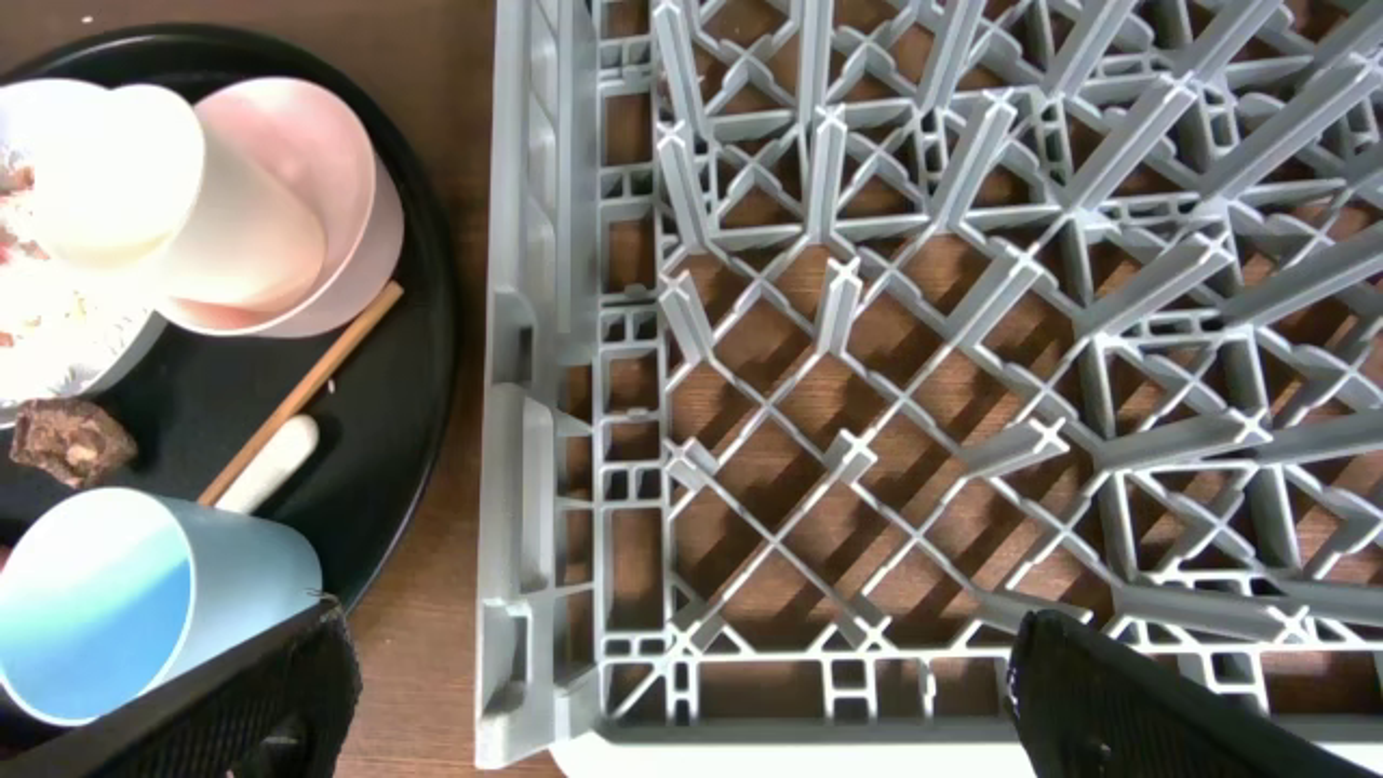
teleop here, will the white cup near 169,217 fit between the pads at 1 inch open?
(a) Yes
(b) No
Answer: b
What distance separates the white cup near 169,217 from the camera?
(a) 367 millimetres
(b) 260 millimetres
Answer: b
